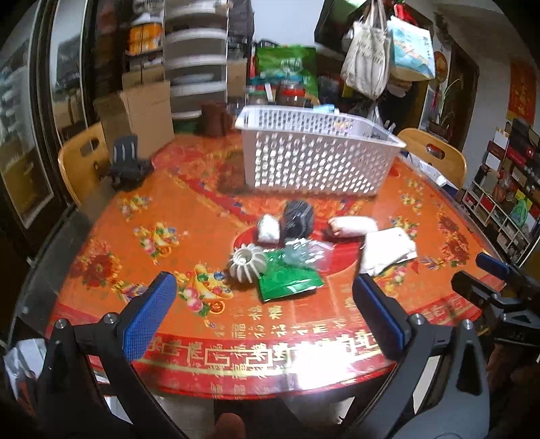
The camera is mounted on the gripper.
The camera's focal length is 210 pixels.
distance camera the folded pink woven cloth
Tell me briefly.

This photo doesn't show any folded pink woven cloth.

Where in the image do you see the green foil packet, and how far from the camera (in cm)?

(287,280), 21.6 cm

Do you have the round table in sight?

Yes.

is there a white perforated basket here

Yes.

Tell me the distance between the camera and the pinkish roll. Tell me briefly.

The pinkish roll sits about 26.9 cm away.

